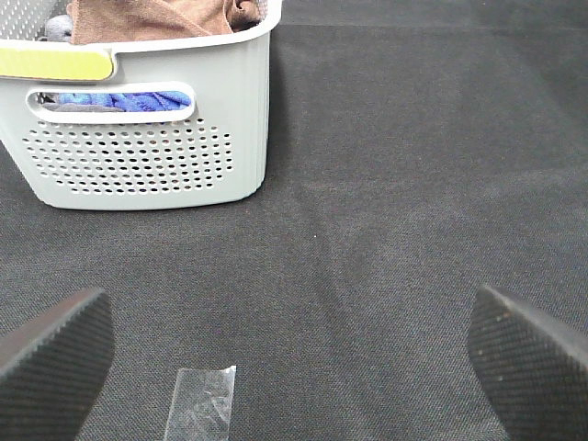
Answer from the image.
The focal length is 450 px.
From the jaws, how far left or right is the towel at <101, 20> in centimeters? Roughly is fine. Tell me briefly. Approximately 19 centimeters left.
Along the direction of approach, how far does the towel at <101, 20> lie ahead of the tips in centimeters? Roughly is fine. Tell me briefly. About 40 centimeters along the axis.
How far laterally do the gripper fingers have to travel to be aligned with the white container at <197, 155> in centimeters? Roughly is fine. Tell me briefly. Should be 8 centimeters left.
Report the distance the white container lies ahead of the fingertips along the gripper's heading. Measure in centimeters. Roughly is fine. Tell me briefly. Approximately 29 centimeters.
